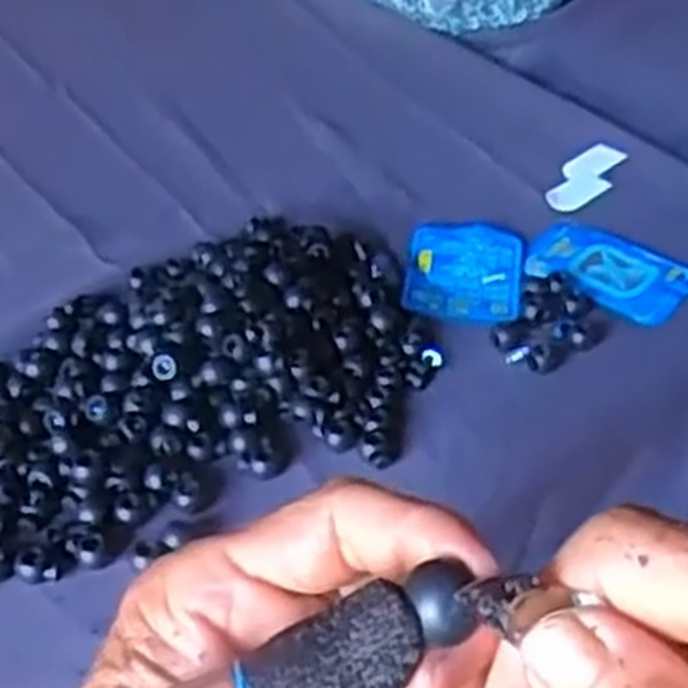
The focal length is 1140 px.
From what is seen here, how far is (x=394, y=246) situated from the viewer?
2.266 ft

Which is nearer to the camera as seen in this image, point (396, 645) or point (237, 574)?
point (396, 645)

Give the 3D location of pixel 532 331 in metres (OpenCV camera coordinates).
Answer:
(0.102, -0.007, 0.612)

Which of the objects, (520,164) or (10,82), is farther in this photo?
(10,82)

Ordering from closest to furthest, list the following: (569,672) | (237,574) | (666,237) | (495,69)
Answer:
1. (569,672)
2. (237,574)
3. (666,237)
4. (495,69)

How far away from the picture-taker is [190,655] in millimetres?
218

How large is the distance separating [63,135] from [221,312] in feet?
0.931

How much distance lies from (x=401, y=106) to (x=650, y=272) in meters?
0.250

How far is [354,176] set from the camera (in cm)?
75.4

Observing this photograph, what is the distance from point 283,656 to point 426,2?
81.7 centimetres

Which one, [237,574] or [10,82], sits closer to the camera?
[237,574]

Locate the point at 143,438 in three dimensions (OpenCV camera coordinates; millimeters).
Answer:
(-92, 44, 531)

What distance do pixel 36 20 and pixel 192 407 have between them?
51.7 cm

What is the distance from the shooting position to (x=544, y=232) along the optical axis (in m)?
0.702

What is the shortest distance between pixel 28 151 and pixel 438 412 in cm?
36.2

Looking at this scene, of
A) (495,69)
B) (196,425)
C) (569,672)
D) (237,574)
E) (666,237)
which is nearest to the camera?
(569,672)

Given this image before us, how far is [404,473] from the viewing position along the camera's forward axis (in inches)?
21.22

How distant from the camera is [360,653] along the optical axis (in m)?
0.198

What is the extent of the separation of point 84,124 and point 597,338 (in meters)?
0.390

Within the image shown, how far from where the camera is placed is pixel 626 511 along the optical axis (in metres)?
0.198

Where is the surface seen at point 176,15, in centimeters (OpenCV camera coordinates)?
(-13.2, -26.0, 94.5)

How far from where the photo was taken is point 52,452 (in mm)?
524

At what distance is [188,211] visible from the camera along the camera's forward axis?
0.721 meters
